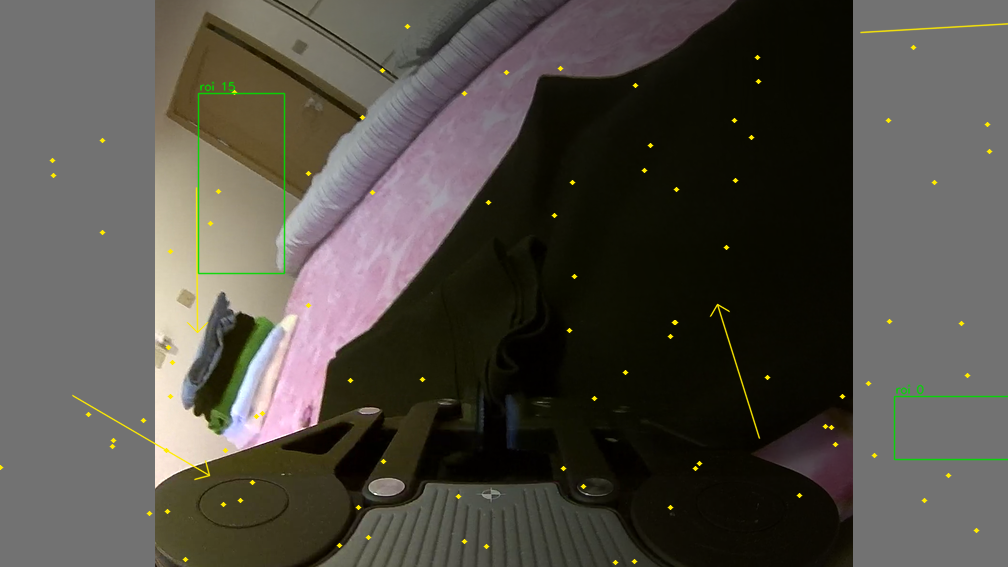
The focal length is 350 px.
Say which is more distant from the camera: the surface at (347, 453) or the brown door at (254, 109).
brown door at (254, 109)
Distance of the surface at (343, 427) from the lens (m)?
0.07
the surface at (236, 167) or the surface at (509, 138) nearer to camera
surface at (509, 138)
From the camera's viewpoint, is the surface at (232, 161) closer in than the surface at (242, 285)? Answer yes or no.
No
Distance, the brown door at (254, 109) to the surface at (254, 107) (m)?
0.01
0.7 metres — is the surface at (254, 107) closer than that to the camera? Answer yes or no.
No
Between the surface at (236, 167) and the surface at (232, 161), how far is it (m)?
0.07
